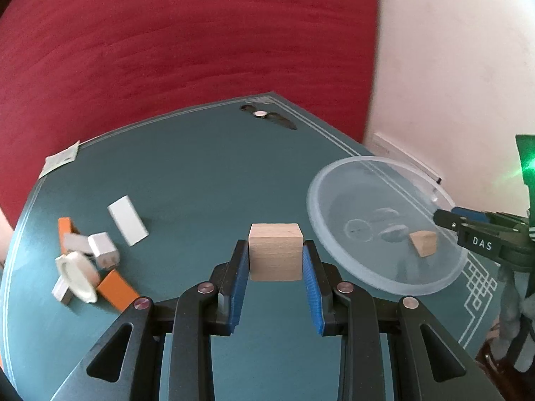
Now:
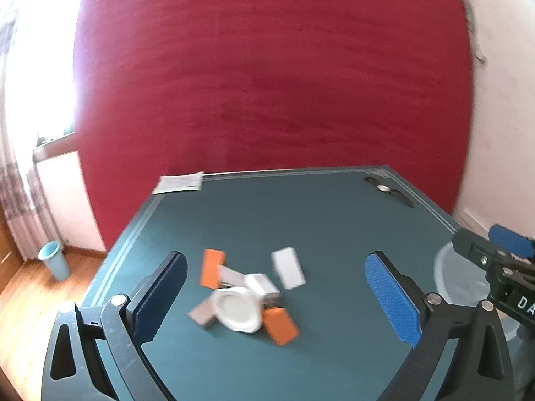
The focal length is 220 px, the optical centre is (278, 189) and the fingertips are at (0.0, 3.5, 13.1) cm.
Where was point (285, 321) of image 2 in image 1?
[120, 283]
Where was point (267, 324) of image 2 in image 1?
[101, 289]
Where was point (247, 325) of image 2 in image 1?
[90, 294]
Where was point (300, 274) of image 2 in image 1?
[141, 225]
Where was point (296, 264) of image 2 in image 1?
[134, 213]
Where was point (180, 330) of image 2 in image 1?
[52, 312]
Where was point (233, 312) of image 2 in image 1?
[76, 282]
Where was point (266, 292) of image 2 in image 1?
[101, 253]
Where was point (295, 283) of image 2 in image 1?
[138, 236]
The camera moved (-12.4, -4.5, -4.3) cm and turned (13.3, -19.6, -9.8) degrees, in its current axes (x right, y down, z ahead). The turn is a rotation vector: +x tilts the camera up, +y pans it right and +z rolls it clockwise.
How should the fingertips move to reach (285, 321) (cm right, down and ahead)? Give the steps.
Same point in image 1: (120, 283)
Lens distortion: too large to triangulate
Depth by eye ≈ 22.7 cm
Right of the camera ≈ 0.8 cm
Down from the camera ≈ 15.7 cm
From the fingertips = (right, down, depth) − fingertips = (0.8, 15.7, 22.7) − (0.0, 3.5, 13.1) = (0.8, 12.2, 9.6) cm
Between the fingers? no
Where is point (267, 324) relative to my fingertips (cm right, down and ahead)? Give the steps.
Same point in image 1: (101, 289)
Lens distortion: too large to triangulate
Depth by eye ≈ 21.8 cm
Right of the camera ≈ -1.3 cm
Down from the camera ≈ 15.5 cm
From the fingertips = (right, down, depth) − fingertips = (-1.3, 15.5, 21.8) − (0.0, 3.5, 13.1) = (-1.3, 12.0, 8.7) cm
Between the fingers? no
